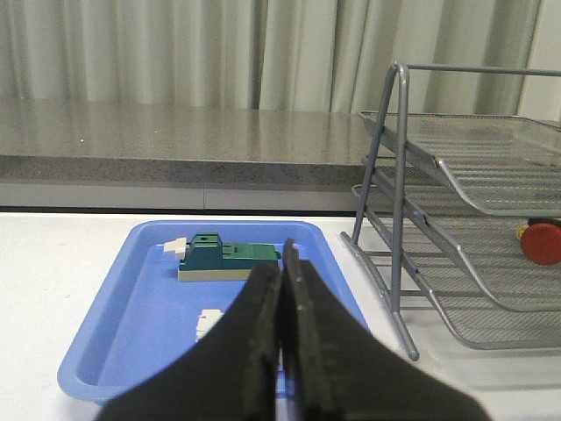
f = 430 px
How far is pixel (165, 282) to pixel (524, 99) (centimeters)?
114.2

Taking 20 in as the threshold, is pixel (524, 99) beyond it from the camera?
yep

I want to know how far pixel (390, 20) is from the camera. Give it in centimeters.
115.1

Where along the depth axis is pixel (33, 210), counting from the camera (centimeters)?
70.4

